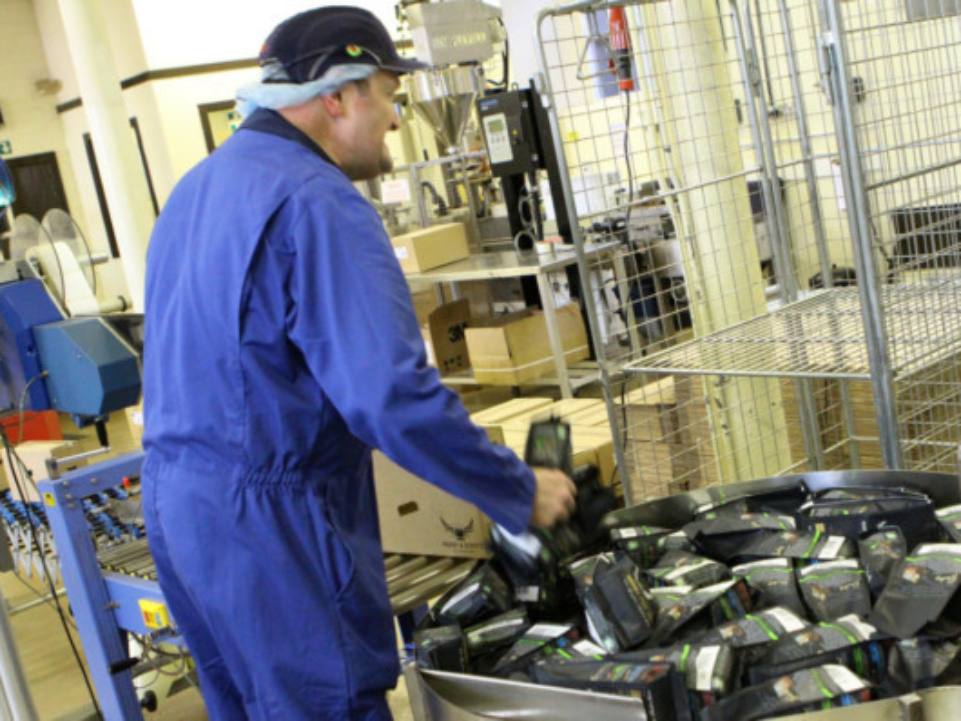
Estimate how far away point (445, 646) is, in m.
1.63
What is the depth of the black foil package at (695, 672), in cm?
143.8
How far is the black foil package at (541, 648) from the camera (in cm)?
164.2
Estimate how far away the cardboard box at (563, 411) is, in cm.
345.0
